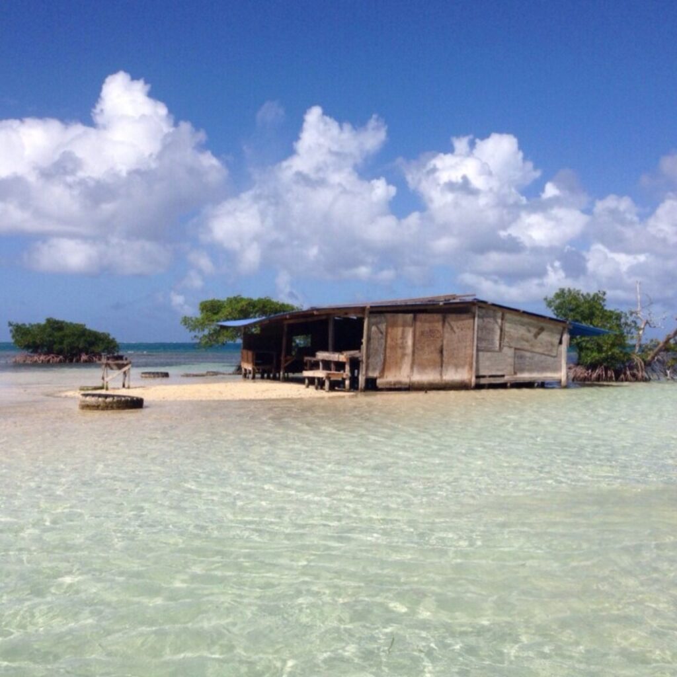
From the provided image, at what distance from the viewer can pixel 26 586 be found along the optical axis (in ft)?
14.6

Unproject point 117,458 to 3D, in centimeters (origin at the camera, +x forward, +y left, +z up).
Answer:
(890, 294, -160)

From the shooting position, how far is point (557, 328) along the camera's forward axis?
874 inches

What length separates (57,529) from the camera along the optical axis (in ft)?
18.7

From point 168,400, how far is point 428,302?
7892 mm

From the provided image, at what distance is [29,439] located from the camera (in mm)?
10602

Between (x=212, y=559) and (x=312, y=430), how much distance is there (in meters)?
6.67

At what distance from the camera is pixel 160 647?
3660 millimetres

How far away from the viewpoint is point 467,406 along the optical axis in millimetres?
15672

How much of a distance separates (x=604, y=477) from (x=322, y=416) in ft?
23.0

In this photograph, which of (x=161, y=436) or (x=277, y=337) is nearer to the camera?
(x=161, y=436)

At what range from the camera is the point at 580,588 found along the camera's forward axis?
172 inches

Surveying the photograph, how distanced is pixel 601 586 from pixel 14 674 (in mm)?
3516

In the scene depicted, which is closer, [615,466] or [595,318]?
[615,466]

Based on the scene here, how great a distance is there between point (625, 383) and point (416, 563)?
22.6 m

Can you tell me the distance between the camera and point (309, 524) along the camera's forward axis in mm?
5809

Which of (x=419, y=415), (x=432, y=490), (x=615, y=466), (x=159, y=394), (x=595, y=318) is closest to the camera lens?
(x=432, y=490)

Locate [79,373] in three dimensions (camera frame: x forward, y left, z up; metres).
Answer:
(32.94, 12.74, -1.71)

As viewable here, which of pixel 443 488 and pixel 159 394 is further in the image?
pixel 159 394

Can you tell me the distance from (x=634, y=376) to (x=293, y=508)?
23.2 m

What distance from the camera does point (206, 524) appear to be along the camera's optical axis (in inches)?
230

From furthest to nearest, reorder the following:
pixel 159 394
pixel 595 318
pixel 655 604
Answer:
pixel 595 318 > pixel 159 394 > pixel 655 604

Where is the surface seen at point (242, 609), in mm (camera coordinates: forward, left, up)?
(4109, 587, -1666)
